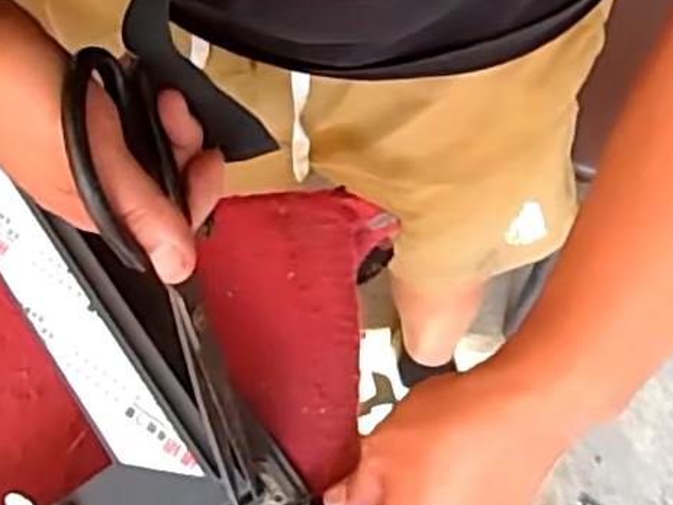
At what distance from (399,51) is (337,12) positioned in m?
0.09

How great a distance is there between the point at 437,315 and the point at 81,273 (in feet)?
2.24

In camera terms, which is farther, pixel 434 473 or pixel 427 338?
pixel 427 338

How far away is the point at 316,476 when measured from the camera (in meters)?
0.51

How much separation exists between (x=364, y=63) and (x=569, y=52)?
0.15 meters

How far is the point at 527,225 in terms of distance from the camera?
90.3 centimetres

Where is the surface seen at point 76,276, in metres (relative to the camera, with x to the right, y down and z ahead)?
(-0.139, 0.013, 0.473)

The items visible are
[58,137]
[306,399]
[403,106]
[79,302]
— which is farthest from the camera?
[403,106]

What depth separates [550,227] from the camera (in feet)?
2.96

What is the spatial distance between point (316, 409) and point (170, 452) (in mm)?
104

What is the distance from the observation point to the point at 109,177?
36.1cm

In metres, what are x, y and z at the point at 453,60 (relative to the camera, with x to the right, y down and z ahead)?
(0.071, -0.118, 0.544)

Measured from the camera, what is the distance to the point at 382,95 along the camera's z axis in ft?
1.92

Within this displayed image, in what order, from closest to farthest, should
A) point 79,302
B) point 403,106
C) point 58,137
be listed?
1. point 58,137
2. point 79,302
3. point 403,106

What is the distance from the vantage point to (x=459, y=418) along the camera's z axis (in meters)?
0.41

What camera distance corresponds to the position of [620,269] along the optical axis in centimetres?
36.0

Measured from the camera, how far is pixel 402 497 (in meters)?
0.42

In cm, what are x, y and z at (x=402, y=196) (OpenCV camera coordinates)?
(5.2, -4.4, 70.0)

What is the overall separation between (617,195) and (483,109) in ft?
0.75

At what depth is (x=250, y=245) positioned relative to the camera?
547mm

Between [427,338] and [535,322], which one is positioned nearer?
[535,322]

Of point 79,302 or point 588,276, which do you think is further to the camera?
point 79,302

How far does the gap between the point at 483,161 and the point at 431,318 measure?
1.628ft
